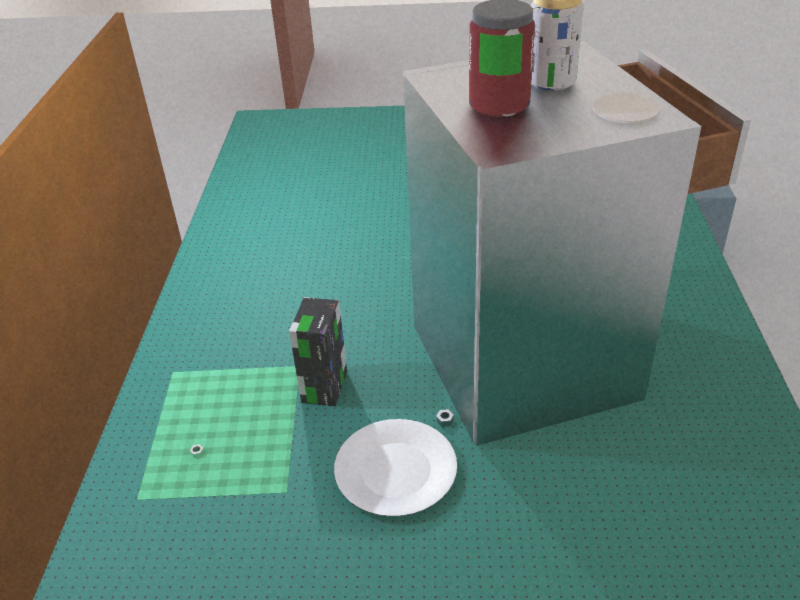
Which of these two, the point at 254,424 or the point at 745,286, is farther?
the point at 745,286

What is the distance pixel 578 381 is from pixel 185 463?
0.658 metres

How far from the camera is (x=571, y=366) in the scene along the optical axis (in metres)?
1.285

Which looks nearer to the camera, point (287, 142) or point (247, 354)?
point (247, 354)

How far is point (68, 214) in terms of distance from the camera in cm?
186.6

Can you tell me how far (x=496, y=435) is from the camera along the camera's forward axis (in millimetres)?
1332

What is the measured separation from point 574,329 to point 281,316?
2.080 ft

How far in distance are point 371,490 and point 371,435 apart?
0.353ft

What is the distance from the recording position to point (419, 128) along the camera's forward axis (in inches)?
48.54

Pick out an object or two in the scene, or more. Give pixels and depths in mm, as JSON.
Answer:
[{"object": "plate", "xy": [395, 467], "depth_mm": 1299}]

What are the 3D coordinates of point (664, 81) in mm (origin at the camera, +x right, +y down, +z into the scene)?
(420, -347, 1281)

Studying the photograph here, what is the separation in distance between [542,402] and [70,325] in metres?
1.141

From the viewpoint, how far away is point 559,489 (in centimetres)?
125.6

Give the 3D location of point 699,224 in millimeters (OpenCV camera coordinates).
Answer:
(671, -169, 1808)

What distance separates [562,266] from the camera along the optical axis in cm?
115.0

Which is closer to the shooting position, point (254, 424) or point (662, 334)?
point (254, 424)

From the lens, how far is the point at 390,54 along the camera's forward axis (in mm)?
4743

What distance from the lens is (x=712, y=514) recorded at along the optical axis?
1.207m
